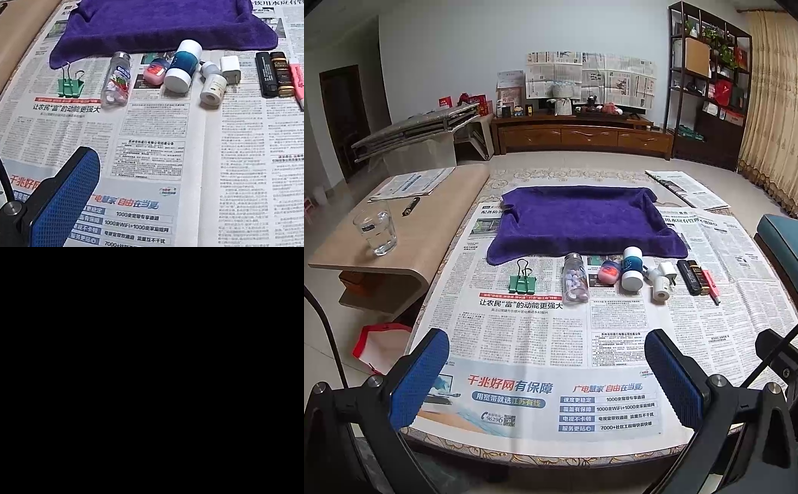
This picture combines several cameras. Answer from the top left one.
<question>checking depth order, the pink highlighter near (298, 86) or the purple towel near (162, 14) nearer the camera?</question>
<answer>The pink highlighter</answer>
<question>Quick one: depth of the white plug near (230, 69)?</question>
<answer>About 13.7 in</answer>
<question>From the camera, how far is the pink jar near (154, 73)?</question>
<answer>About 15.2 in</answer>
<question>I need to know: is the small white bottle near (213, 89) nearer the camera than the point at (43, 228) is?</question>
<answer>No</answer>
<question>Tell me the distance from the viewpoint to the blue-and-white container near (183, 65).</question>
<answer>About 14.3 in</answer>
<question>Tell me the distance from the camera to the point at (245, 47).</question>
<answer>About 15.4 in</answer>
